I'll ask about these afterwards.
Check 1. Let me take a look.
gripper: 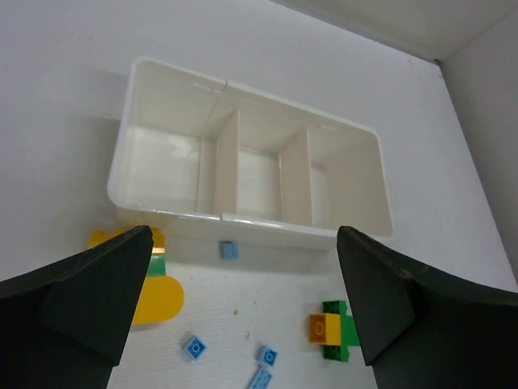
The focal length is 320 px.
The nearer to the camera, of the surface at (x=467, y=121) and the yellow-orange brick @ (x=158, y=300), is the yellow-orange brick @ (x=158, y=300).
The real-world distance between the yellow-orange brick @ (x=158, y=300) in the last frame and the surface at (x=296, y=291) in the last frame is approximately 164 mm.
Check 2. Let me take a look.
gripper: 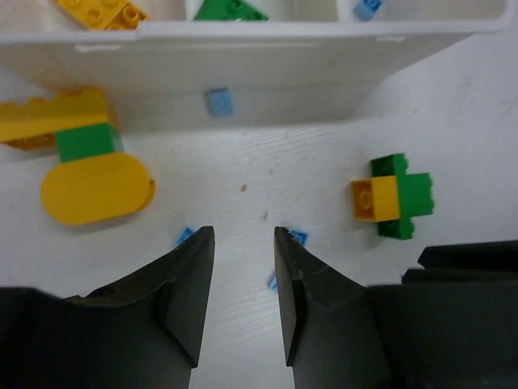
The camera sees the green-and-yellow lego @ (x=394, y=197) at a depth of 228 mm.
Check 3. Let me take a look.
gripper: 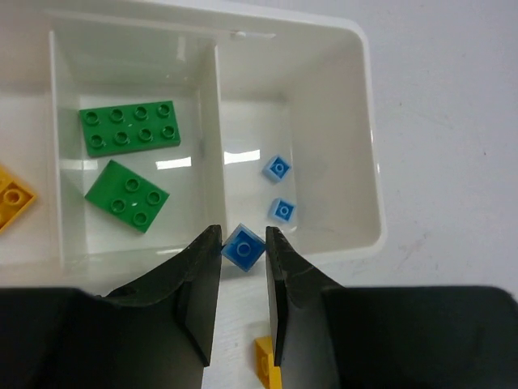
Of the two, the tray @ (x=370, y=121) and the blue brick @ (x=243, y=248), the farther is the tray.
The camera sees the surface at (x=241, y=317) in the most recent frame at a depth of 252 mm.
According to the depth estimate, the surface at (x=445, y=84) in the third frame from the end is 749 mm from the camera.
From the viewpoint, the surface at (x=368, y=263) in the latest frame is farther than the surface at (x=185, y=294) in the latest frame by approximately 219 mm.
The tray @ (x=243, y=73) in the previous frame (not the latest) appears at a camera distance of 203 mm.
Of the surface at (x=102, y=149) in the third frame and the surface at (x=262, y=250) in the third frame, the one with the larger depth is the surface at (x=102, y=149) in the third frame.
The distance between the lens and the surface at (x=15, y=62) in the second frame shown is 150 mm.
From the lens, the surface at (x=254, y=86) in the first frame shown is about 448 mm away.
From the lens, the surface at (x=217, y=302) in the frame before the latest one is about 234 mm away.
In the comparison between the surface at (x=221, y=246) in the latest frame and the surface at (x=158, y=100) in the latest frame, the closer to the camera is the surface at (x=221, y=246) in the latest frame.
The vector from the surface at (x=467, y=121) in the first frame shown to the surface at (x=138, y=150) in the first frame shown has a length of 708 mm.
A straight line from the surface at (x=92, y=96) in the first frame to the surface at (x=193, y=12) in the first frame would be 204 mm long.
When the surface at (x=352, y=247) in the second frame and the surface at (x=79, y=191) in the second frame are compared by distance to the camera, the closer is the surface at (x=79, y=191) in the second frame.
